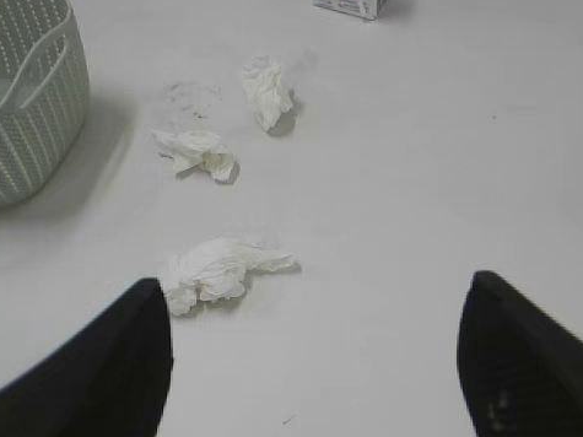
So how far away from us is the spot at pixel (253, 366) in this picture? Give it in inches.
13.5 inches

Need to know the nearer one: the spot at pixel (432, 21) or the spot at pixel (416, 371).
The spot at pixel (416, 371)

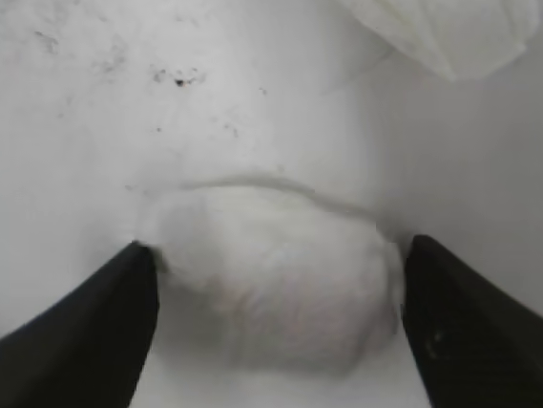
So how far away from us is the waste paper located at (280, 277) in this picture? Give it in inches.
4.4 inches

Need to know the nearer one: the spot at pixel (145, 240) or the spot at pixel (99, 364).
The spot at pixel (99, 364)

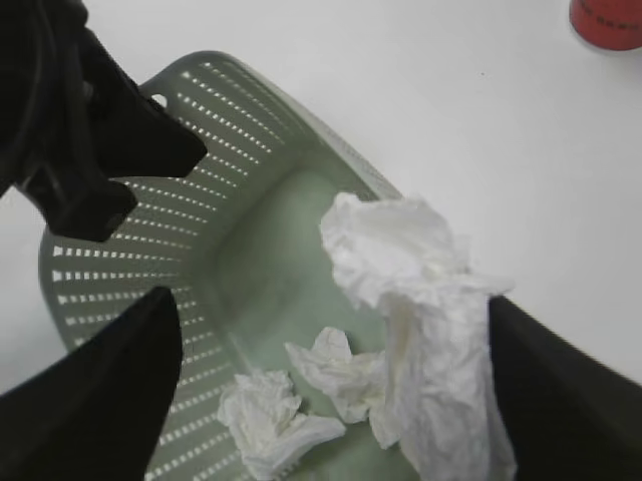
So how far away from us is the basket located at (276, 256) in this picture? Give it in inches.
12.4 inches

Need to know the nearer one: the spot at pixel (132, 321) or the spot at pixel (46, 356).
The spot at pixel (132, 321)

